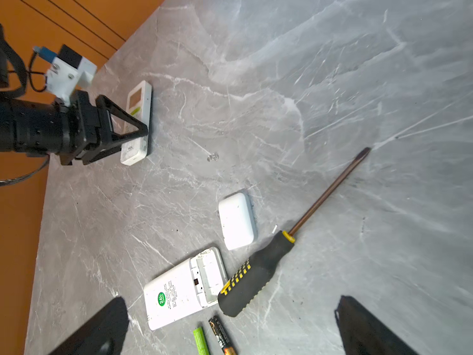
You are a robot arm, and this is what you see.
If you want to line up with the opened remote at (178, 295), is it a left or a right move?
Options: left | right
Answer:
left
If I want the fingers aimed exactly at the black battery at (222, 339), how do I shift them without going forward?
Options: left by 0.8 centimetres / down by 14.3 centimetres | left by 0.8 centimetres / up by 14.3 centimetres
Answer:
left by 0.8 centimetres / down by 14.3 centimetres
Which horizontal and vertical shift centers the end effector on the lime-green battery at (203, 352)?
Options: right by 2.9 centimetres / down by 16.6 centimetres | left by 2.9 centimetres / up by 16.6 centimetres | left by 2.9 centimetres / down by 16.6 centimetres | right by 2.9 centimetres / up by 16.6 centimetres
Answer:
left by 2.9 centimetres / down by 16.6 centimetres
